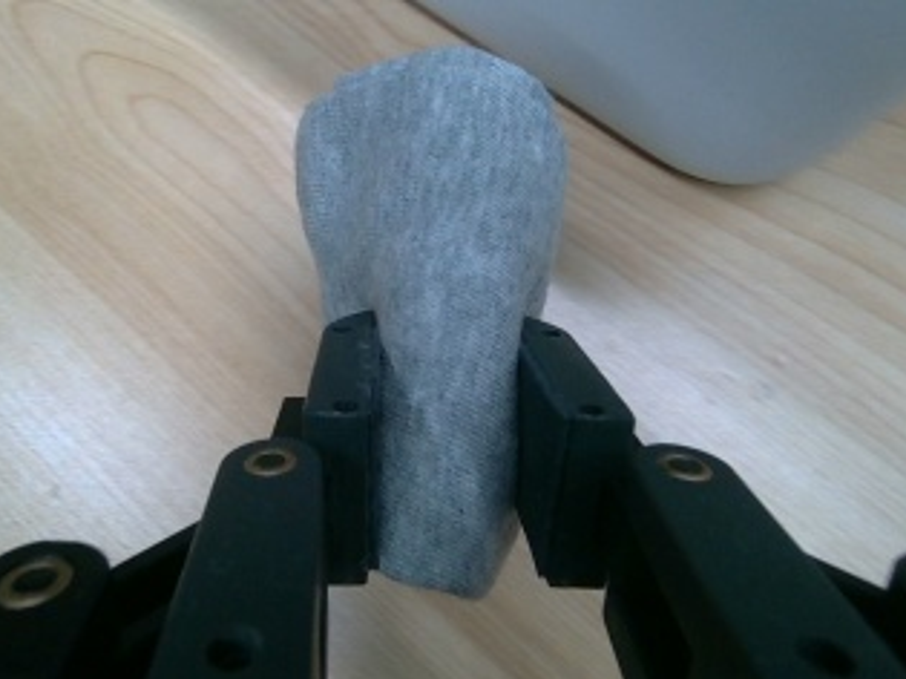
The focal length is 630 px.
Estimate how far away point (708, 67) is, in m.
0.126
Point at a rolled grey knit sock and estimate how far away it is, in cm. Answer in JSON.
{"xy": [435, 289], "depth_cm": 8.5}
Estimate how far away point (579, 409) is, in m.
0.074
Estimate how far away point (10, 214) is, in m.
0.166
